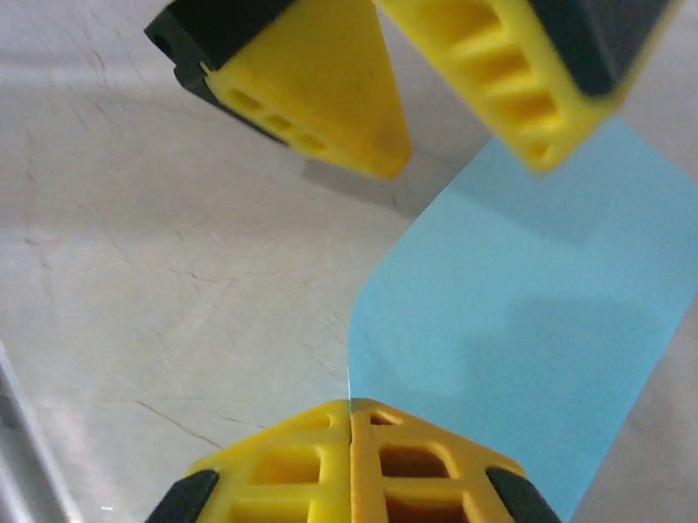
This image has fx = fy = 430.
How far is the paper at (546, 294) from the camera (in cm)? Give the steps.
True size ≈ 10.6 cm
Endpoints: (418, 219), (657, 359)
Apparent size = √((657 − 418)² + (359 − 219)²) = 277 px
Distance = focal length × true size ÷ apparent size = 430 × 10.6 ÷ 277 = 16.5 cm
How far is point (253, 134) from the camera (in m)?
0.19
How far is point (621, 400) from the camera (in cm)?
15.4
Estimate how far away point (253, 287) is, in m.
0.16
